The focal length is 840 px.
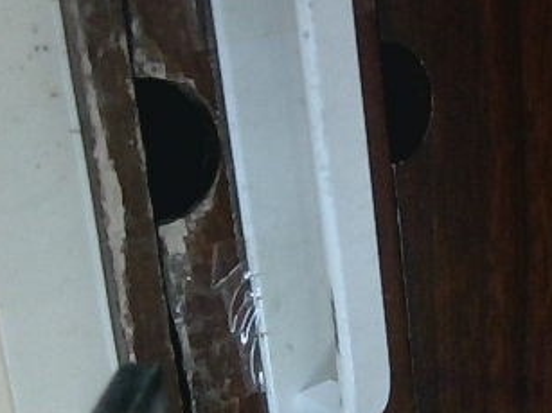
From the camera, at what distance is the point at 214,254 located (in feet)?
0.760

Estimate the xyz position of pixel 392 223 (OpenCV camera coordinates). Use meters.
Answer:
(0.037, 0.005, 0.265)

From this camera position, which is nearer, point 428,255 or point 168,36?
point 168,36

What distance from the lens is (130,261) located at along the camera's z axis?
0.219 meters

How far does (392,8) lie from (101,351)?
130mm

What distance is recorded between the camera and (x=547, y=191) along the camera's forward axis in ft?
0.987

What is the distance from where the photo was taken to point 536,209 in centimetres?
29.9

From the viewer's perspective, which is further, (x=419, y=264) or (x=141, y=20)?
(x=419, y=264)

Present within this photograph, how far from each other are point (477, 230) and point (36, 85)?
15.3 centimetres

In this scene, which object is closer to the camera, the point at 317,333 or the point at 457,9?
the point at 317,333

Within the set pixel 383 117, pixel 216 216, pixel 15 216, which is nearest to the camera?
pixel 15 216

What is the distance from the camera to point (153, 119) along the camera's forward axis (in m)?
0.219

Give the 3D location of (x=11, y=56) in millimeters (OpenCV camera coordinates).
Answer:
(-62, -36, 204)

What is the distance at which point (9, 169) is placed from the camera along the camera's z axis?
20.8 centimetres

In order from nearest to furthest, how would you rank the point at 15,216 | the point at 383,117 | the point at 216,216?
the point at 15,216 < the point at 216,216 < the point at 383,117

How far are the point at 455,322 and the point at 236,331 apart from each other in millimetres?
87

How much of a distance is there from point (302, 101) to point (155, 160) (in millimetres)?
42

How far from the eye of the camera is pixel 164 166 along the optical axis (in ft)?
0.731

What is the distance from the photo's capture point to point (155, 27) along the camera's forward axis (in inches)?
8.46

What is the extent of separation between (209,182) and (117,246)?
0.030 m

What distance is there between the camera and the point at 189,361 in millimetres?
233

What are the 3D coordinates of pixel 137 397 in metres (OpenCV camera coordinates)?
(-0.021, 0.029, 0.132)
